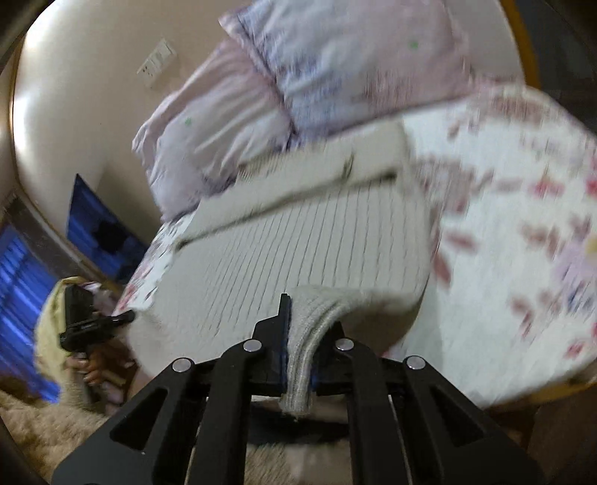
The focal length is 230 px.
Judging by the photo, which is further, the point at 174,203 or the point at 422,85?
the point at 174,203

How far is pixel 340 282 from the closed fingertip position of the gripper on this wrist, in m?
0.088

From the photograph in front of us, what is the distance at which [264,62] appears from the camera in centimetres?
38.4

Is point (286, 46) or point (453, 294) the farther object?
point (286, 46)

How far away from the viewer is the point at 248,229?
369mm

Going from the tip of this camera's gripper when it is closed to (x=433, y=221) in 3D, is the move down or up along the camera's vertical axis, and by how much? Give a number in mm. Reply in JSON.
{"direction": "up", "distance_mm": 57}

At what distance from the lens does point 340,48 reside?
305 mm

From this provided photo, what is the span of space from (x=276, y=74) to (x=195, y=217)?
0.391m

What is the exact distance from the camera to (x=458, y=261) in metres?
0.157

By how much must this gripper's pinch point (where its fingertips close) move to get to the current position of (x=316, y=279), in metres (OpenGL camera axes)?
(0.017, 0.000, -0.097)

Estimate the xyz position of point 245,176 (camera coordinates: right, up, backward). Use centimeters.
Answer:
(-11.9, 15.2, -49.5)

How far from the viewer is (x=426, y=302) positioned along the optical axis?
6.08 inches

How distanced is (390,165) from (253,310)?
24.4 cm

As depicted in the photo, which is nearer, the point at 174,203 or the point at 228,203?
the point at 228,203

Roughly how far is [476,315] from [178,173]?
637 mm

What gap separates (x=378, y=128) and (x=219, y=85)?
0.351 m

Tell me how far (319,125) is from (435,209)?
1.077ft

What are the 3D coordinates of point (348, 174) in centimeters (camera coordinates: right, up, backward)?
(7.3, 10.1, -31.8)

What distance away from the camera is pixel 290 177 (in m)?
0.404

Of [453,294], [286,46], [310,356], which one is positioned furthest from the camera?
[286,46]

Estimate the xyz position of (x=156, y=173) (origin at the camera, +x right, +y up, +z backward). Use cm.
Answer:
(-42.1, 20.8, -56.7)

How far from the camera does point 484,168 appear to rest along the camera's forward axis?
0.193 m

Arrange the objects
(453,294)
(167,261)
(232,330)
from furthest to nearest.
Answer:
(167,261) → (232,330) → (453,294)

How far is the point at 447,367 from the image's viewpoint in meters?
0.115

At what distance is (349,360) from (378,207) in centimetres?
20.7

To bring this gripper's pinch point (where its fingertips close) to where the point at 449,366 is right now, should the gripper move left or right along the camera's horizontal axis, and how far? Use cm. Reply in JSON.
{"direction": "right", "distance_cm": 10.2}

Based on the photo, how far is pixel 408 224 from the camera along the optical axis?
0.686ft
